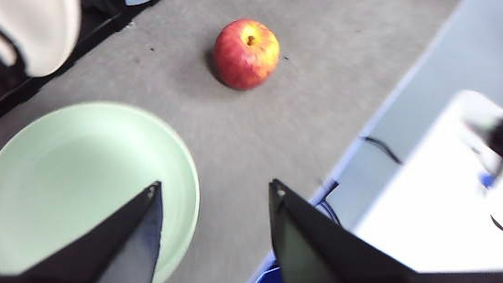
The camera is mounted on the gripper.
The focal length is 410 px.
the apple less than 50 cm from the end effector fingertips
Options: No | Yes
Yes
Q: lateral offset of the green plate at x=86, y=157 from the end effector's fingertips.
Options: right by 13.2 cm | left by 13.2 cm
left by 13.2 cm
Project the fingertip-to-green plate vector onto the approach axis: how long is it?
Options: 269.3 cm | 57.6 cm | 26.6 cm | 124.5 cm
26.6 cm
